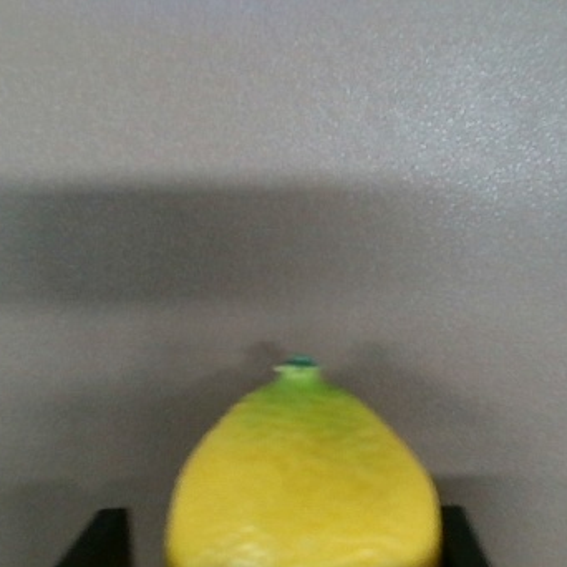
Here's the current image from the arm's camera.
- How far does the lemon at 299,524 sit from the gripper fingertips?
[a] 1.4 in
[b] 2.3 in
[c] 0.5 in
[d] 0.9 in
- b
